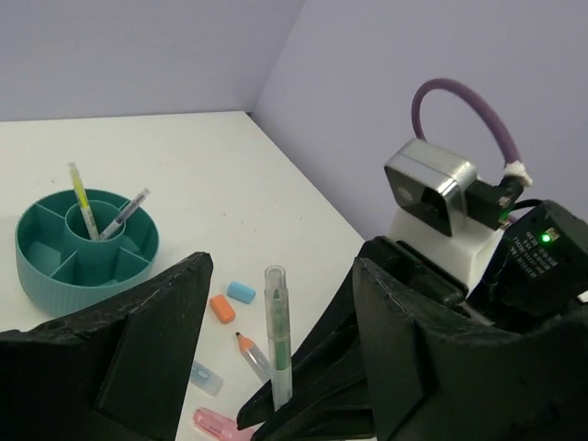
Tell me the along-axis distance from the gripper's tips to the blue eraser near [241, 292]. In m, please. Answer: The blue eraser near [241, 292] is 0.191 m ahead.
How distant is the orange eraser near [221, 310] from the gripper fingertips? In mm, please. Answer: It measures 402 mm.
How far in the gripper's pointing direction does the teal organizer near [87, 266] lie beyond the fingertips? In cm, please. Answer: The teal organizer near [87, 266] is 14.0 cm ahead.
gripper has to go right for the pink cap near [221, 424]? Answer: No.
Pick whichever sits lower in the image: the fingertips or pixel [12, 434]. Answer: In the image, pixel [12, 434] appears lower than the fingertips.
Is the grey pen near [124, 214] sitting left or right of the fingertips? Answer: Left, no doubt.
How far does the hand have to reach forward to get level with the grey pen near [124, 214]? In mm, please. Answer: I'd say 185 mm.
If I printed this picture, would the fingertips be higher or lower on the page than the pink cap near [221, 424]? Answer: In the picture, the fingertips appear higher than the pink cap near [221, 424].
